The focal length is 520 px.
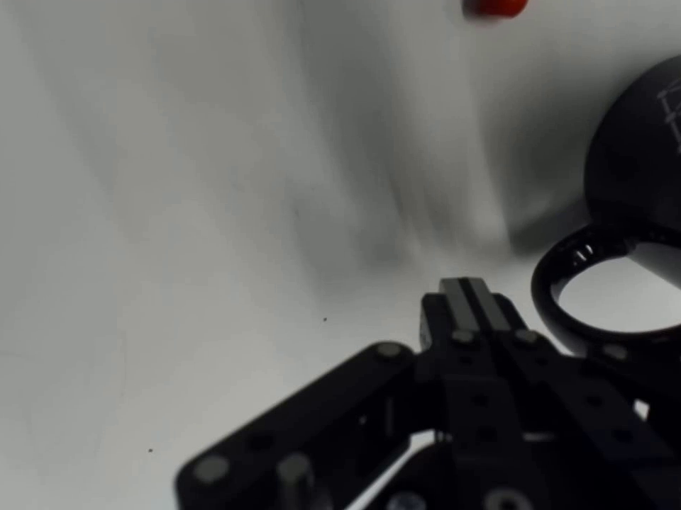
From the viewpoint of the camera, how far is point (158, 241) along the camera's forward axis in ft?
0.671

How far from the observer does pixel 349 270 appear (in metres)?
0.210

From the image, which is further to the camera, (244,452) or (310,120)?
(310,120)

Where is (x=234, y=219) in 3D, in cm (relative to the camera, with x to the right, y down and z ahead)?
(-4.1, -1.4, 20.2)

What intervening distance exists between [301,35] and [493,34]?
67 millimetres

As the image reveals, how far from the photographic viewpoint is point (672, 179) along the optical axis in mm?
150

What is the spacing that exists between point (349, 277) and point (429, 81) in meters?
0.081

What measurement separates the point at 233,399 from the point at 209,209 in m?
0.085

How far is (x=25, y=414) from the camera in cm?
22.8

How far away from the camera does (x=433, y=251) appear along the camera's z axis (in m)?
0.208

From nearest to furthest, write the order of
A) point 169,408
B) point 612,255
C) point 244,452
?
point 244,452 → point 612,255 → point 169,408

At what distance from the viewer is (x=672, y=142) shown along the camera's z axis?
15.3 cm

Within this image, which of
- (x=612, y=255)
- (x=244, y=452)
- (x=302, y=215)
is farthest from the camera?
(x=302, y=215)

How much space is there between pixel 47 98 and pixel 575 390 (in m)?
0.190

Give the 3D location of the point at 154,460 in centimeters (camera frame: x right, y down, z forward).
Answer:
(-8.3, 9.2, 23.8)

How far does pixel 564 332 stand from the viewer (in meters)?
0.158

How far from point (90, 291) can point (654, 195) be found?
20.6 cm

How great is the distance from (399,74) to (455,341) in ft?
0.343

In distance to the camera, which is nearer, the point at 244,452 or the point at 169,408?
the point at 244,452

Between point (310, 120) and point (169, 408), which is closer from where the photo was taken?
point (310, 120)

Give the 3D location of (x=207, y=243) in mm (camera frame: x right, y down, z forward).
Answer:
(-51, -5, 205)

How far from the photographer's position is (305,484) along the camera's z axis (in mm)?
85

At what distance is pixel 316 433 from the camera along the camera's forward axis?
9.3 centimetres
